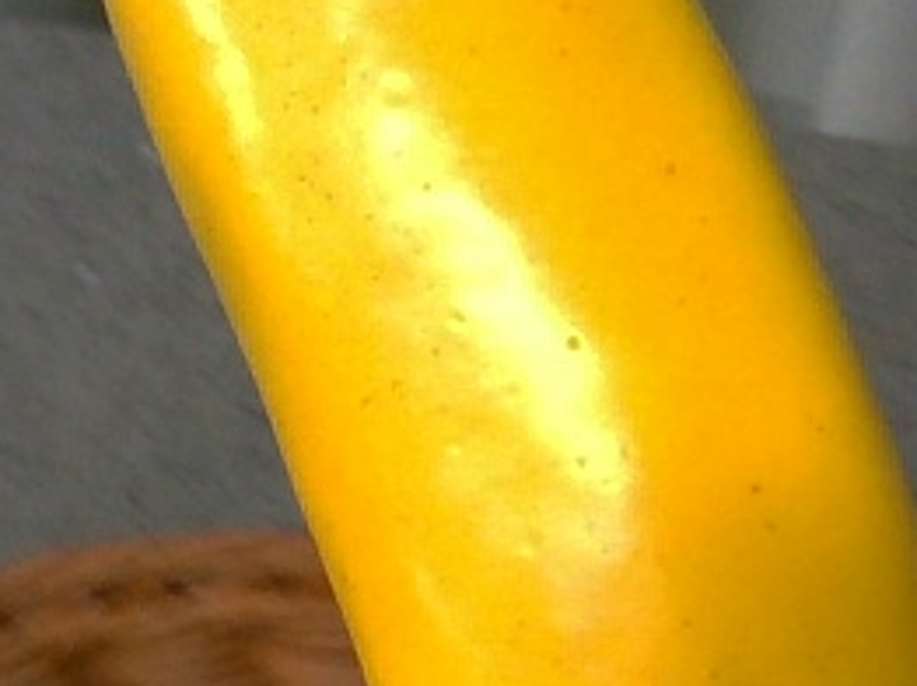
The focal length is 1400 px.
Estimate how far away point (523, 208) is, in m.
0.075
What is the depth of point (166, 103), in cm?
8.5
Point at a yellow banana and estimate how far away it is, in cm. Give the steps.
Location: (484, 197)
Endpoints: (338, 584), (889, 448)
Apparent size = sqrt((889 - 338)**2 + (584 - 448)**2) = 568 px
True size ~ 3.2 cm
Distance = focal length * true size / apparent size = 1400 * 3.2 / 568 = 7.9 cm
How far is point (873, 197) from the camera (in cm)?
37.8
